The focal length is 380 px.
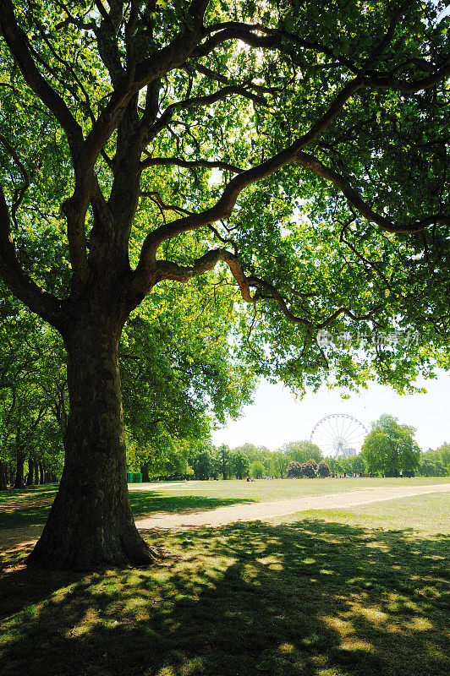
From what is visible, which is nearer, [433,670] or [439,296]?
[433,670]

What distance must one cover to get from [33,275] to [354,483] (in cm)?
5243

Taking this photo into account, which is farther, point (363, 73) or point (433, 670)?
point (363, 73)

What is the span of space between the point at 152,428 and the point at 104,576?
17118 millimetres

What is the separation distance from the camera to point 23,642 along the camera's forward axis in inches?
144

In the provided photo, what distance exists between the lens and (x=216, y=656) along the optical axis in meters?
3.52

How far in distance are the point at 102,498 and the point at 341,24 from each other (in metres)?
9.80

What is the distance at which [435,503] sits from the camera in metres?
20.0

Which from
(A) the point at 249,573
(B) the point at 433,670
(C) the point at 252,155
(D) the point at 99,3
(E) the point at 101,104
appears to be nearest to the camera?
(B) the point at 433,670

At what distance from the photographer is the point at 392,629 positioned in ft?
13.8

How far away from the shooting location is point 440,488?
117ft

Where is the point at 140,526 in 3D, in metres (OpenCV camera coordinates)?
(-2.53, 5.67, 11.34)

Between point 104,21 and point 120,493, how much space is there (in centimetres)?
1041

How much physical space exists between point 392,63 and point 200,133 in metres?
7.01

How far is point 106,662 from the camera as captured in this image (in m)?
3.38

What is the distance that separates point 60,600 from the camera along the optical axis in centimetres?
462

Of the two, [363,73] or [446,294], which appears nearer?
[363,73]

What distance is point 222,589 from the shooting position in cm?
533

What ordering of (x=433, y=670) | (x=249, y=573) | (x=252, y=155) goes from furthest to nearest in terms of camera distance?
(x=252, y=155), (x=249, y=573), (x=433, y=670)

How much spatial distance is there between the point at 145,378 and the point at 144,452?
1411 cm

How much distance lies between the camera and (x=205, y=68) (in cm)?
1007

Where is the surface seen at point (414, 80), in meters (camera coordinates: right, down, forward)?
(3.70, -5.01, 7.36)

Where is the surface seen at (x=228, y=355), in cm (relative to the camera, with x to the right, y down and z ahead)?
(23, 107, 2327)
